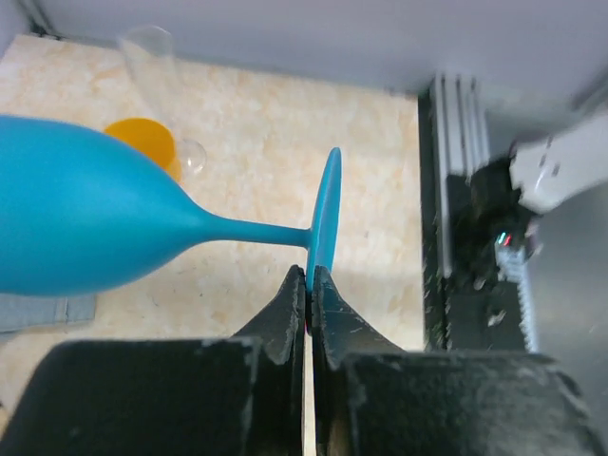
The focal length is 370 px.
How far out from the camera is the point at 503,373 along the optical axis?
32mm

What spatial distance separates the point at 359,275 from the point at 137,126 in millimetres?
341

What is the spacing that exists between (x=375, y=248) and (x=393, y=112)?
26.8 cm

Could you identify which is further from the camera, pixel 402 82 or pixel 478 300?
pixel 402 82

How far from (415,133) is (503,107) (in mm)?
200

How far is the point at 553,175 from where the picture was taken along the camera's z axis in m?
0.405

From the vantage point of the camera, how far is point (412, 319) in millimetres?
517

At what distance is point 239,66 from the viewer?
0.667 m

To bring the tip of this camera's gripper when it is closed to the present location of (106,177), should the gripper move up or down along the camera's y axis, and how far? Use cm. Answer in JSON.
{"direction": "up", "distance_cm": 3.9}

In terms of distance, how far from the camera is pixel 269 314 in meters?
0.095

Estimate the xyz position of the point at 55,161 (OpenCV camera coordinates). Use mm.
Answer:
(-93, -25, 134)

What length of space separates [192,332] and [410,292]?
304 mm

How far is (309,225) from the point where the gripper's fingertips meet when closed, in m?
0.406

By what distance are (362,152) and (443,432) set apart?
0.614 m

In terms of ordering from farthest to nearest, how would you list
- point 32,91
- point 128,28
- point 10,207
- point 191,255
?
point 128,28 > point 32,91 > point 191,255 > point 10,207

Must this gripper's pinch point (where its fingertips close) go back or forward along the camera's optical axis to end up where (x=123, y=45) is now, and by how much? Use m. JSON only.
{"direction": "forward", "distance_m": 0.235}

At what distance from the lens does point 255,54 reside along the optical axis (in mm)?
681

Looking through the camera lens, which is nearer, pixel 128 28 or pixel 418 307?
pixel 418 307

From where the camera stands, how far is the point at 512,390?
31 mm

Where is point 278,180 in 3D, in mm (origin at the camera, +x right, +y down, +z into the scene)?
(-47, -75, 579)

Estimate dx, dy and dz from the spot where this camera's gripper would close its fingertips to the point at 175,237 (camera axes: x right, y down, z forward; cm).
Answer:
(-5.5, -1.6, 0.1)

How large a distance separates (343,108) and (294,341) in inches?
24.63

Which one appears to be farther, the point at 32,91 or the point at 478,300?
the point at 32,91

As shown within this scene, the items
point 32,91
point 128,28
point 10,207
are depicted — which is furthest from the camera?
point 128,28

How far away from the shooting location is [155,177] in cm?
15.2

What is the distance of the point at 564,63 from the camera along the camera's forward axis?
639 mm

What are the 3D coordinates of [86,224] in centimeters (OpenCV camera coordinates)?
(-8.1, -0.1, 13.5)
